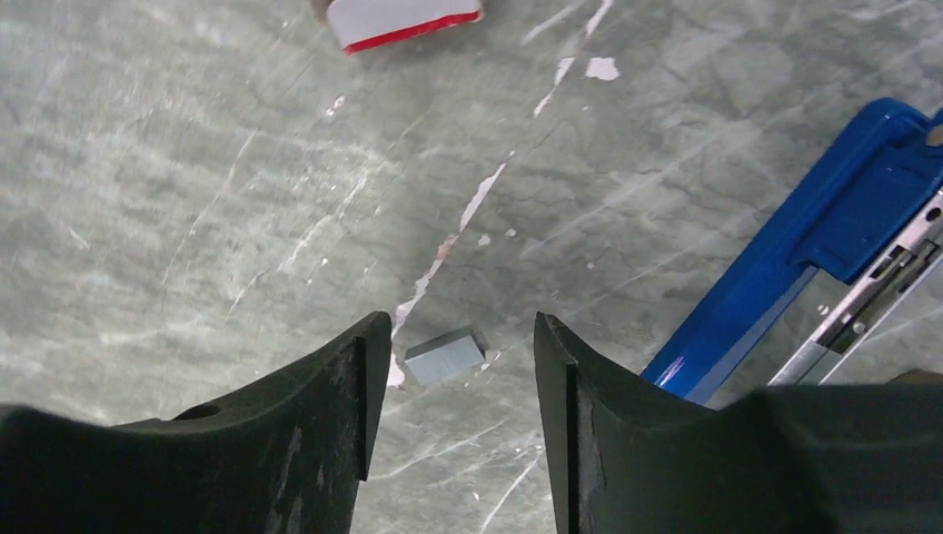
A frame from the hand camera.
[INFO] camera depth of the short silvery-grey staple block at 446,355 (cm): 17
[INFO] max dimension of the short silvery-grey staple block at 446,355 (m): 0.03
